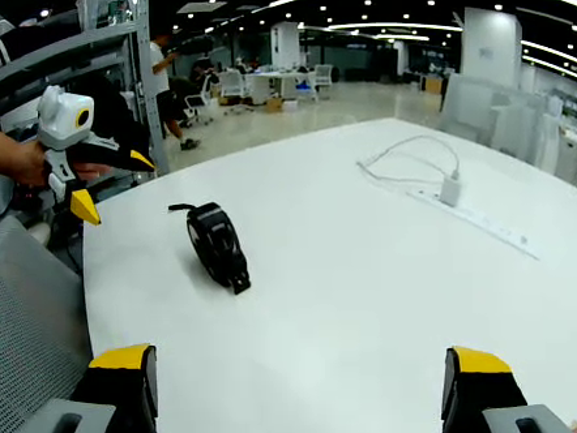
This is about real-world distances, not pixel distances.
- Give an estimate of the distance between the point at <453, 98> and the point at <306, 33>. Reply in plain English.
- The 3D distance between the point at <453, 98> and the point at <306, 33> comes to 485 cm.
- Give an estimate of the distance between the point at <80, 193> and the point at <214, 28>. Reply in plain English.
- The 3D distance between the point at <80, 193> and the point at <214, 28> comes to 587 cm.
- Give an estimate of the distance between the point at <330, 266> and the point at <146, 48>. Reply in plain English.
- The 3D distance between the point at <330, 266> and the point at <146, 48> comes to 100 cm.
